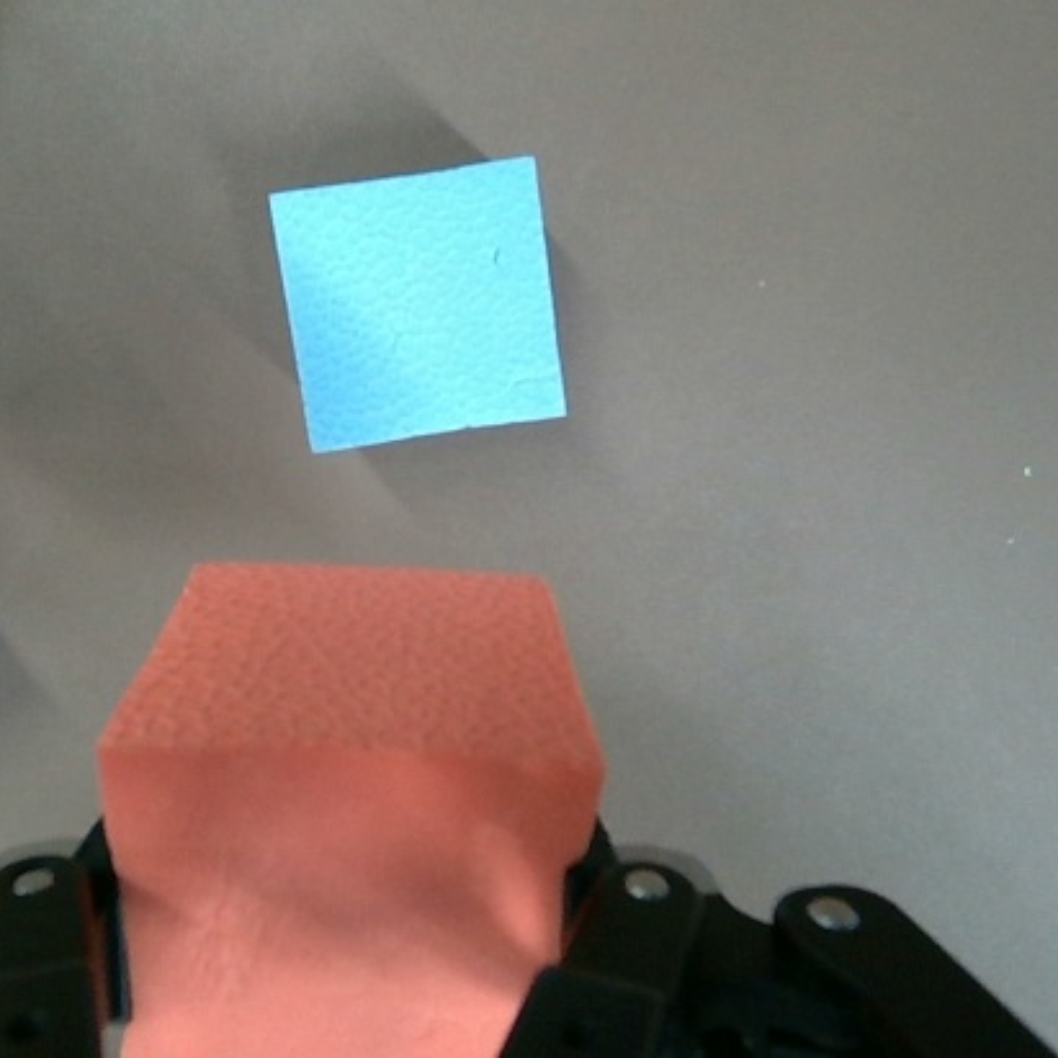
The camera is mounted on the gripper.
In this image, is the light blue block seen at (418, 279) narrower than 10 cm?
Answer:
yes
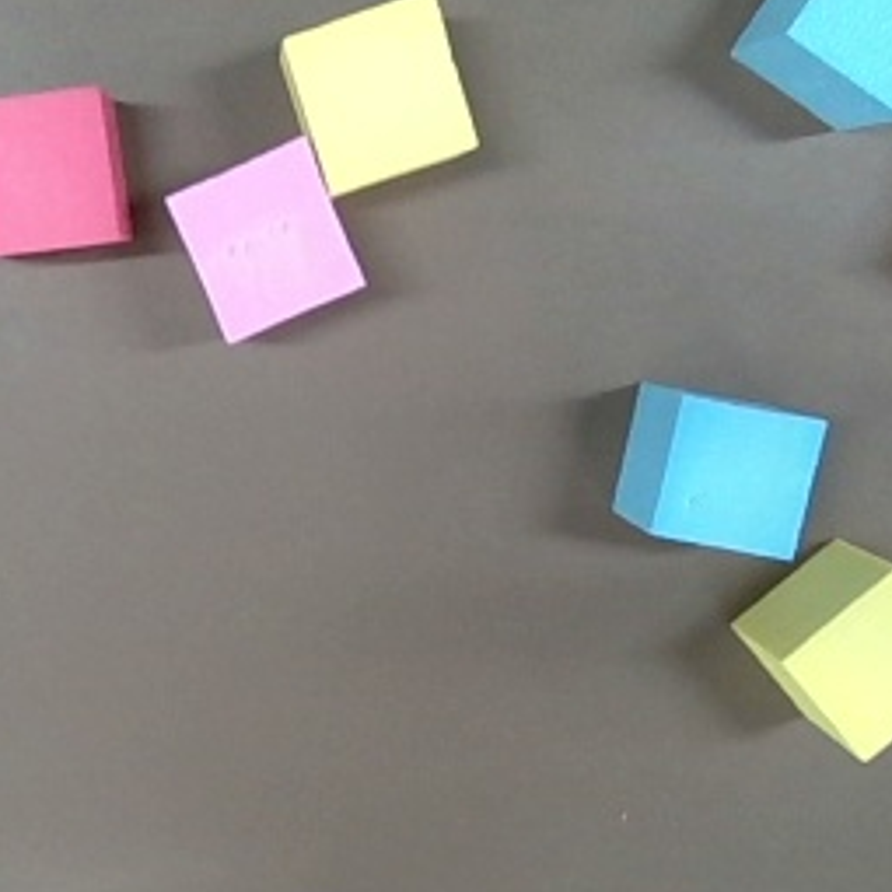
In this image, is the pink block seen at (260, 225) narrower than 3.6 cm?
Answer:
no
